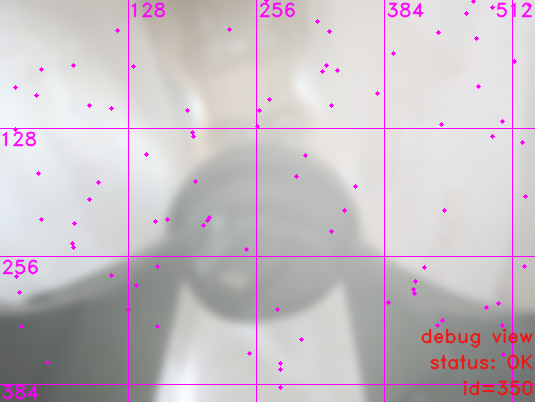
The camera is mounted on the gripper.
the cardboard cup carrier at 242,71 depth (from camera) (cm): 22.3
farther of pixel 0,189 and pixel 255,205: pixel 0,189
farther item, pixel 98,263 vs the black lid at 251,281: pixel 98,263
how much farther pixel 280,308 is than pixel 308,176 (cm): 2.2
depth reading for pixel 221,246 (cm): 13.8
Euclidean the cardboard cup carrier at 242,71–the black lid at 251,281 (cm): 14.4
